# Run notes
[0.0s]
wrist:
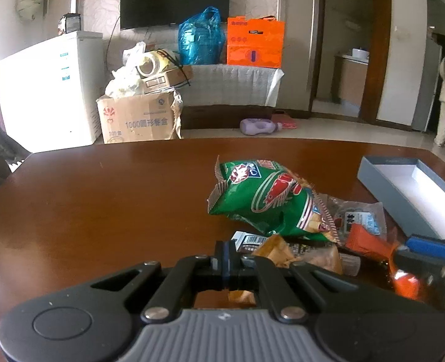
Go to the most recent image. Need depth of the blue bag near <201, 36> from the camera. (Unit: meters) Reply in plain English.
The blue bag near <201, 36> sits 1.43 meters from the camera.

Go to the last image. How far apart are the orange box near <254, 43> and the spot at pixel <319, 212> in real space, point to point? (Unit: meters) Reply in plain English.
The 3D distance between the orange box near <254, 43> and the spot at pixel <319, 212> comes to 1.62 meters.

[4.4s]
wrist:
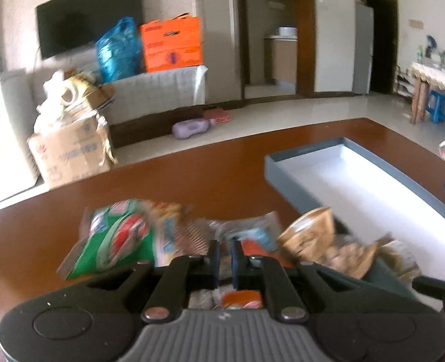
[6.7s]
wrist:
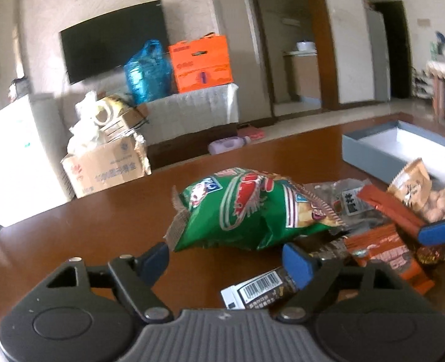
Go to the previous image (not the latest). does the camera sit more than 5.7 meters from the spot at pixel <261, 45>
No

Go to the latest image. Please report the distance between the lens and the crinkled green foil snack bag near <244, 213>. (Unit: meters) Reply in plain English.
The crinkled green foil snack bag near <244, 213> has a depth from the camera of 0.17 meters.

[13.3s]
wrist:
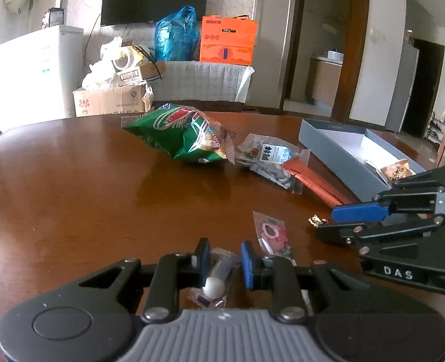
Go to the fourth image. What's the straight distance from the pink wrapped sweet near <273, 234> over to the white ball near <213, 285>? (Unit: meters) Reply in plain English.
In the real scene, the pink wrapped sweet near <273, 234> and the white ball near <213, 285> are separated by 0.08 meters, point to point.

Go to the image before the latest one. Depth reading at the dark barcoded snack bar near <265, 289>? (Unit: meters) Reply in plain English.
The dark barcoded snack bar near <265, 289> has a depth from the camera of 0.14 meters.

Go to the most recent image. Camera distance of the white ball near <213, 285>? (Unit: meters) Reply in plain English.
The white ball near <213, 285> lies at roughly 0.13 meters from the camera.

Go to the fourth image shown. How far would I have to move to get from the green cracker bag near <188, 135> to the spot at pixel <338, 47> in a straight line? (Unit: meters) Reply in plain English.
Measured in 3D, the distance from the green cracker bag near <188, 135> to the spot at pixel <338, 47> is 4.12 meters.

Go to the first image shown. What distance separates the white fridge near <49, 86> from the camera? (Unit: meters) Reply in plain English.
The white fridge near <49, 86> appears at a camera distance of 1.15 meters.

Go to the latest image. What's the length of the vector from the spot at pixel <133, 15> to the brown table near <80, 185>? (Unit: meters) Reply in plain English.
The distance from the spot at pixel <133, 15> to the brown table near <80, 185> is 1.99 meters.

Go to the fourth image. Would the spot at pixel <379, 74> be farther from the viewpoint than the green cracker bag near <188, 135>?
Yes

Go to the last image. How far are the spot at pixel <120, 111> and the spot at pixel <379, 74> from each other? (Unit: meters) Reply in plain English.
Measured point to point, the spot at pixel <120, 111> and the spot at pixel <379, 74> are 3.04 meters apart.

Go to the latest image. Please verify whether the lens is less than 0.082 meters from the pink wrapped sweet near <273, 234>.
No

